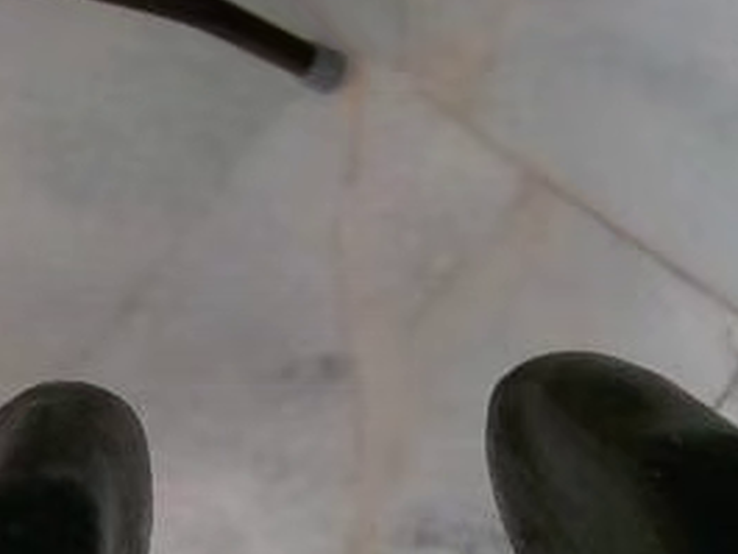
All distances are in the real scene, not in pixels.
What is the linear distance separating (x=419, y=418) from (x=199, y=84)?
24.9 cm

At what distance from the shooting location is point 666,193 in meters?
0.742

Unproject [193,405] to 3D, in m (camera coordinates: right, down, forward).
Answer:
(-0.105, 0.078, 0.667)

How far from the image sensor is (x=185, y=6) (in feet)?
2.052

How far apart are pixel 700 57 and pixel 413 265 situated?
0.760ft

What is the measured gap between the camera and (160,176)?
69.3 cm

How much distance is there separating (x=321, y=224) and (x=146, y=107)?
0.433 ft

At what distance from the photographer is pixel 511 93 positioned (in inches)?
29.07

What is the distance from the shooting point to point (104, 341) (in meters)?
0.667

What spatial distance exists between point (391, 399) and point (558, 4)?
0.911 ft

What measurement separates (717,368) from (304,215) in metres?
0.269

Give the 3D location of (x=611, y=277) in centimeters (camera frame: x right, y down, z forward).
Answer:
(14.7, 0.2, 72.4)

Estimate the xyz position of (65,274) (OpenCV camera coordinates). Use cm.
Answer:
(-18.5, -0.2, 67.2)

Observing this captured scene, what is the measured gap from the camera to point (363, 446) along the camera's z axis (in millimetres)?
676

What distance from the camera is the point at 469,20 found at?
0.745m

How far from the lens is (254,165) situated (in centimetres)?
70.3

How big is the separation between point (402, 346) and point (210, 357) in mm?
117

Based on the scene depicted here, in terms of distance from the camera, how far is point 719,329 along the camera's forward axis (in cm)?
72.8
